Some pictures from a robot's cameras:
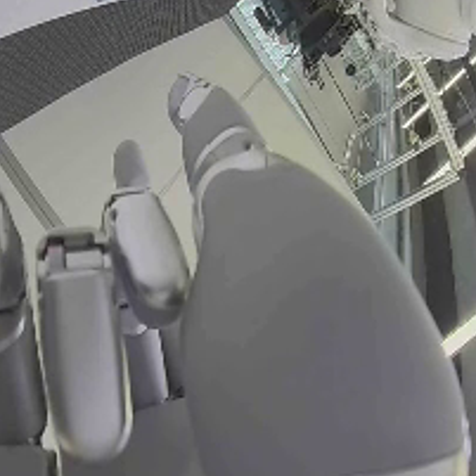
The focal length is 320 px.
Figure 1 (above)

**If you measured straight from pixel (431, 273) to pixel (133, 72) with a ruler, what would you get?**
about 253.9 cm

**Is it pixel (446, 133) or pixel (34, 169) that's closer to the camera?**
pixel (34, 169)

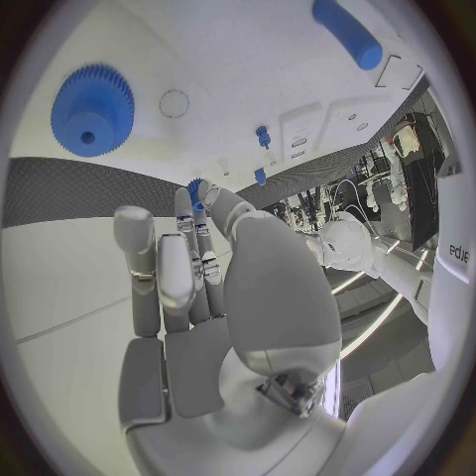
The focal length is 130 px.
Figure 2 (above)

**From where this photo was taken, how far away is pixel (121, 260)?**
about 71.5 cm

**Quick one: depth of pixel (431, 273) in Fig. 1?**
about 242.2 cm

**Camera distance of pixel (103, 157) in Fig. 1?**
about 102.8 cm

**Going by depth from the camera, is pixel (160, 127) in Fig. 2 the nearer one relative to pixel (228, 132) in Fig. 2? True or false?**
true

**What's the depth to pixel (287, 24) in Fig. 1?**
about 178.6 cm

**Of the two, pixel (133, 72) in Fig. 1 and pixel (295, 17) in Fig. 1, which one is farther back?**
pixel (295, 17) in Fig. 1

